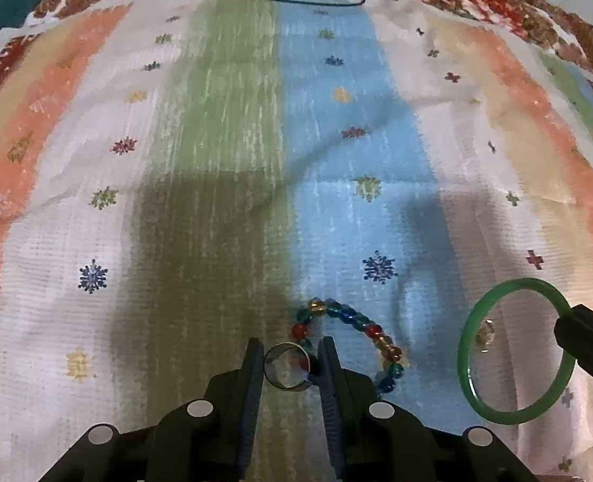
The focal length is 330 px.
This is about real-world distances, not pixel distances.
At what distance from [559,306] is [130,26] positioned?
0.519 m

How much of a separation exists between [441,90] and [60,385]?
415mm

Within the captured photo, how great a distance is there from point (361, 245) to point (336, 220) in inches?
0.92

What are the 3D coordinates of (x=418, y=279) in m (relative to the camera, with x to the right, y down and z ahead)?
(0.079, 0.024, 0.201)

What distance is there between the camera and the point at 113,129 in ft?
0.783

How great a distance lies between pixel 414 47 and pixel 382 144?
210 mm

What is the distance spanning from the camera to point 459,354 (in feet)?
0.437

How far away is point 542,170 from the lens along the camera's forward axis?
267mm

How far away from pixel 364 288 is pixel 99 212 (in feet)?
0.613

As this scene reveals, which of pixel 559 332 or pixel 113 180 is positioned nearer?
pixel 559 332

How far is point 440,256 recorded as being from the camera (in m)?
0.209

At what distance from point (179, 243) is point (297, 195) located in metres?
0.084

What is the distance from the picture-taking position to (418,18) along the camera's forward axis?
0.381 m

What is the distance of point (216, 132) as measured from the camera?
242mm

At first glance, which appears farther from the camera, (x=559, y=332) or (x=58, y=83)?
(x=58, y=83)

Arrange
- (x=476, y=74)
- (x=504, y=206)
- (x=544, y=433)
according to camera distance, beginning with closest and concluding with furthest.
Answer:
(x=544, y=433), (x=504, y=206), (x=476, y=74)

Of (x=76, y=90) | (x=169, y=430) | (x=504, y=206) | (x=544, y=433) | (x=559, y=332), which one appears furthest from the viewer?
(x=76, y=90)

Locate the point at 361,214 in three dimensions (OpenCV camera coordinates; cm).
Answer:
(4.4, -1.8, 21.8)

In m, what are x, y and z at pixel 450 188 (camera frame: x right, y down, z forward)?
(0.120, -0.043, 0.235)

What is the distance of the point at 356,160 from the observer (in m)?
0.238

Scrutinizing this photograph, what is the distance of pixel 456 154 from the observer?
0.251 m

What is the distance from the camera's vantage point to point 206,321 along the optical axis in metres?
0.176

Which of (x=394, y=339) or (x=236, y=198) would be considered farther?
(x=236, y=198)
